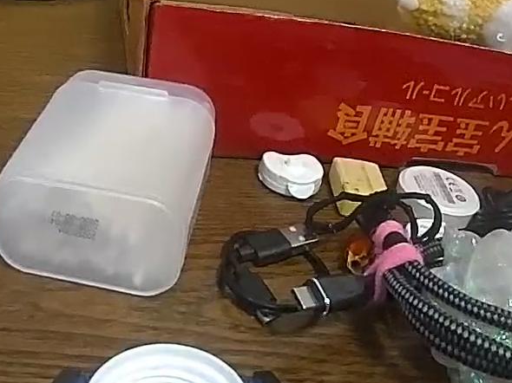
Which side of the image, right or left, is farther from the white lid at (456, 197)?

Left.

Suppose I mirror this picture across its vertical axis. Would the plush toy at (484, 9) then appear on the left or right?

Left.

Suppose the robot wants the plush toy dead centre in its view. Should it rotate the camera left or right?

Right.

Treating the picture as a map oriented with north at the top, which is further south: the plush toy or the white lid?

The white lid.

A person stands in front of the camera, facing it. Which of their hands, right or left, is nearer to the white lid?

Left.

